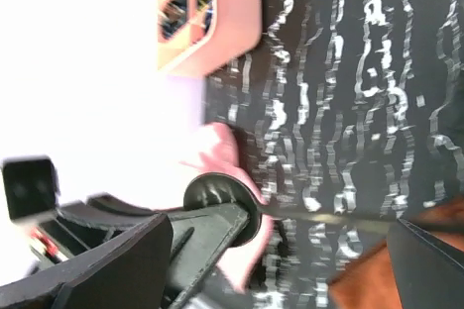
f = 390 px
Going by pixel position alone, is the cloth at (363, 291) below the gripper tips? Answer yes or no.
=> Yes
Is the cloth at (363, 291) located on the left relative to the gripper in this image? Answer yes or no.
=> No
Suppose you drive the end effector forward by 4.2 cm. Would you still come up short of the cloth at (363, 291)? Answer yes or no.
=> Yes
